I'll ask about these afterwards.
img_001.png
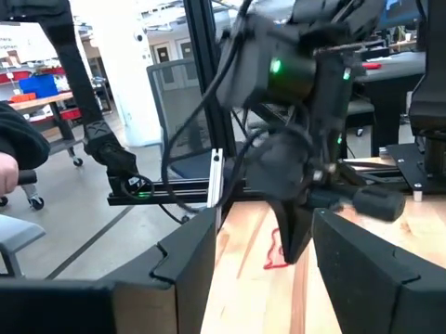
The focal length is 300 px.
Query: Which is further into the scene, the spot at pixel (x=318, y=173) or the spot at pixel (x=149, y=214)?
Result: the spot at pixel (x=149, y=214)
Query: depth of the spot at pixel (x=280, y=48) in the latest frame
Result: roughly 234 mm
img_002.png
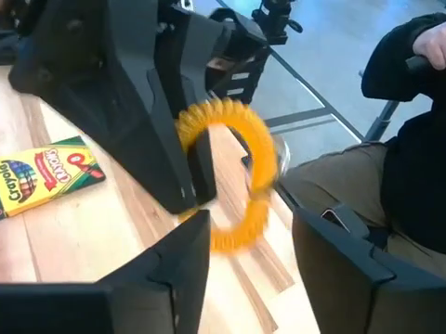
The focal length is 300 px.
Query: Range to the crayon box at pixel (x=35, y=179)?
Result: roughly 315 mm
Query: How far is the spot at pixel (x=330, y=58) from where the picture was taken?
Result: roughly 2684 mm
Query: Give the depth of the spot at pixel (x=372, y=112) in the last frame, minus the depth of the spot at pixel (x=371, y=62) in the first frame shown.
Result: 1254 mm
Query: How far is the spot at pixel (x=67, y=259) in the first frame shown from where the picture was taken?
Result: roughly 2086 mm
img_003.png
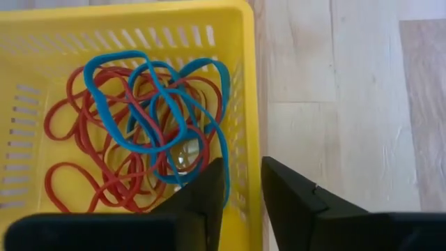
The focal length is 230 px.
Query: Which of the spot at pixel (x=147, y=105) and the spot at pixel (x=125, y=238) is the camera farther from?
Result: the spot at pixel (x=147, y=105)
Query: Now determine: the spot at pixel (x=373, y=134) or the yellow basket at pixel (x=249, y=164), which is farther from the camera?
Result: the spot at pixel (x=373, y=134)
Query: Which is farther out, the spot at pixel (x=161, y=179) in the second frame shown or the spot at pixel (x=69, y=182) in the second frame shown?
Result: the spot at pixel (x=69, y=182) in the second frame shown
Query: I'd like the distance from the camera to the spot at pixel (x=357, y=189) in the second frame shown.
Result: roughly 759 mm
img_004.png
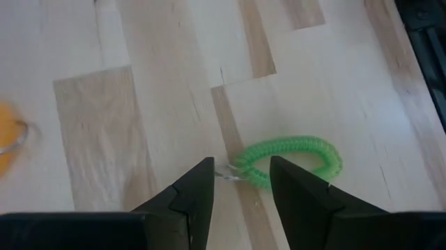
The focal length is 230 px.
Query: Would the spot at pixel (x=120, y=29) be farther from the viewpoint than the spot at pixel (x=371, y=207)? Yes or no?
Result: yes
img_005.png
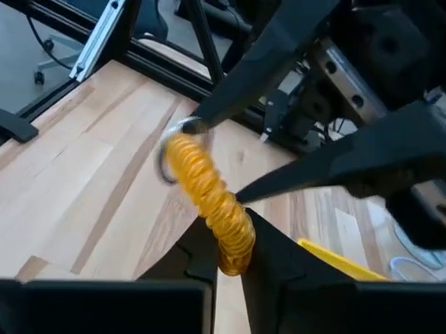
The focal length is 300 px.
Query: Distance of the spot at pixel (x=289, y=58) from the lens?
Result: roughly 126 mm
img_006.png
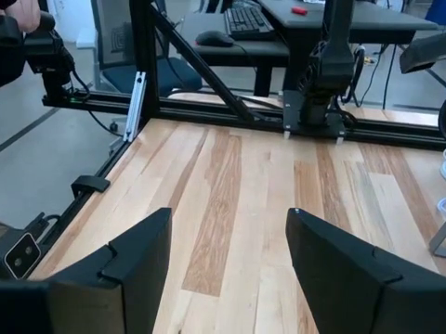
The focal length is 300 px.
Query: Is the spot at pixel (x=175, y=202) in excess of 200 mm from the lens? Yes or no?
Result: yes
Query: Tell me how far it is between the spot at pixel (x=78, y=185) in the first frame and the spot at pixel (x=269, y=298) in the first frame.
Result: roughly 3609 mm
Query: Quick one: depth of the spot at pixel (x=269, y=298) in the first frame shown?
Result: roughly 336 mm
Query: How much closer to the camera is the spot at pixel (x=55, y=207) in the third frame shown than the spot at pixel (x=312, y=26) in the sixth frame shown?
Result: 781 mm
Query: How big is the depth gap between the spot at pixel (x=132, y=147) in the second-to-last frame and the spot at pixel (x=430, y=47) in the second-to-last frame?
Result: roughly 268 mm
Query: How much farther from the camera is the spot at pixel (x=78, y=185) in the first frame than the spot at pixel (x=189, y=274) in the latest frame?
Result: 3150 mm
